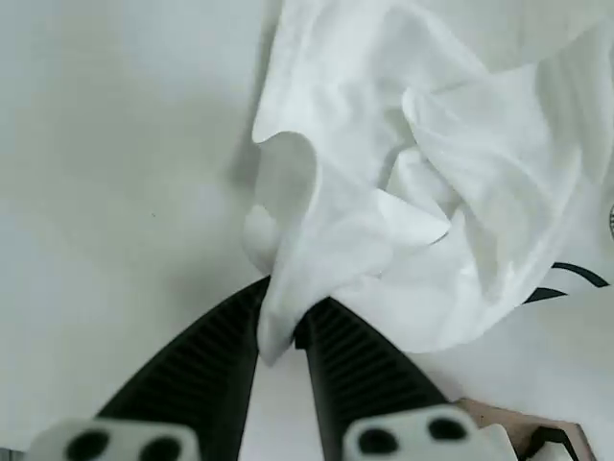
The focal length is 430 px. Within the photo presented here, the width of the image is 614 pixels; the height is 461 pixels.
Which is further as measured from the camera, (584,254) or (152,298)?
(152,298)

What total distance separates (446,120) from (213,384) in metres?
0.186

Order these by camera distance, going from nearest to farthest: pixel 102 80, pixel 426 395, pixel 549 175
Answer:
1. pixel 426 395
2. pixel 549 175
3. pixel 102 80

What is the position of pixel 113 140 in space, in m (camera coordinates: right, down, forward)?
(-0.127, -0.058, 0.286)

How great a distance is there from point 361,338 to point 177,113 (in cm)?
21.9

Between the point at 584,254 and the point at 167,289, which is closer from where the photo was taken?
the point at 584,254

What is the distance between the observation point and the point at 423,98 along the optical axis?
8.99 inches

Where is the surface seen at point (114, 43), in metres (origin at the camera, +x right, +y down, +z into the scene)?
(-0.123, -0.120, 0.280)

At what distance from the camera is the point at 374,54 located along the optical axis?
239 millimetres

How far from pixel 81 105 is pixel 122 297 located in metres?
0.131

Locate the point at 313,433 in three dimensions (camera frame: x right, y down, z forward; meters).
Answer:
(0.004, 0.131, 0.280)

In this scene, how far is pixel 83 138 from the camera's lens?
0.950ft

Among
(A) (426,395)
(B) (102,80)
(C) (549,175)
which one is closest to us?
(A) (426,395)

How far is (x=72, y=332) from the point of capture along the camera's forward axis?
0.306 m

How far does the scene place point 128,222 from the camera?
0.949 feet

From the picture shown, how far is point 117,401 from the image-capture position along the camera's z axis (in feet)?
0.271

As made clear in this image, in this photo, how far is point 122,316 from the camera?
0.297 metres

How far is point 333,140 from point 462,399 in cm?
17.0

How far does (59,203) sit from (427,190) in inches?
9.54

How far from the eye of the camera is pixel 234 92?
0.876 ft

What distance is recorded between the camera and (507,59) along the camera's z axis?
9.20 inches

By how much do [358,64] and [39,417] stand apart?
0.331 metres
